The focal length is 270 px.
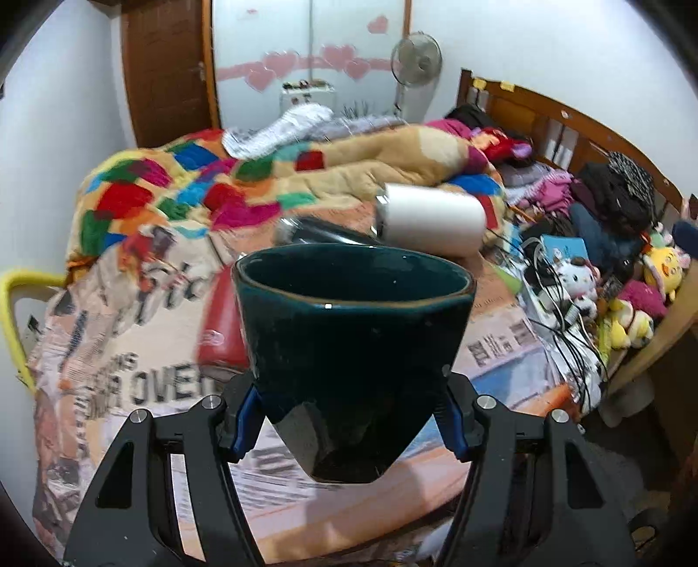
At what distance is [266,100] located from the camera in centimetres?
158.6

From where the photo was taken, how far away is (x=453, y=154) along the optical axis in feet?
2.094

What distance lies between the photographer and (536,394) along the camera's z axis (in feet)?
0.727

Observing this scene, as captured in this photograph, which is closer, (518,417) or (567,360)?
(518,417)

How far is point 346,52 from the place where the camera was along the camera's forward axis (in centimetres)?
147.6

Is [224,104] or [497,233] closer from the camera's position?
[497,233]

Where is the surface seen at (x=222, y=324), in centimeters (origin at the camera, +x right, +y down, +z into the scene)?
(-10.6, 3.6, 20.5)

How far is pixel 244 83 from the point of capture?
1427 millimetres

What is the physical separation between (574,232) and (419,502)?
0.906 m

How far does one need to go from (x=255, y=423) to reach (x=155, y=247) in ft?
1.530

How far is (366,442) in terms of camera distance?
76 millimetres

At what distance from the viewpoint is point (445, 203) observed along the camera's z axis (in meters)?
0.295

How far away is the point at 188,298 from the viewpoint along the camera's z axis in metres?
0.292

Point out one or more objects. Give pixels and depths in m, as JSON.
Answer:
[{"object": "dark teal ceramic cup", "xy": [354, 340], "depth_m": 0.056}]

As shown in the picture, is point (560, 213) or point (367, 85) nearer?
point (560, 213)

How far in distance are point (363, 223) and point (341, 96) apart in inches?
70.36

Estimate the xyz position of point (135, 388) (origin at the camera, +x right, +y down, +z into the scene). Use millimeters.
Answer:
(-239, 119, 209)

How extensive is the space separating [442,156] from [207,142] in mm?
799
